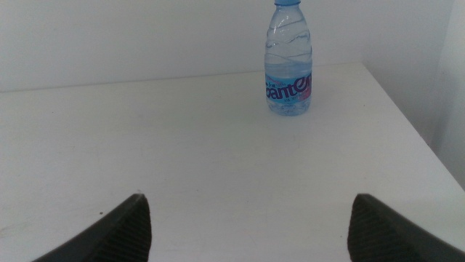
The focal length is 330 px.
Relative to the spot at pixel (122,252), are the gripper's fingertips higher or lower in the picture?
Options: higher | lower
higher
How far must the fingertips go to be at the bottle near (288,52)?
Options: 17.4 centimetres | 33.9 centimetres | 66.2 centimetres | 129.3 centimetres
33.9 centimetres
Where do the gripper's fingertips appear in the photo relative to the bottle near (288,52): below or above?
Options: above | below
below
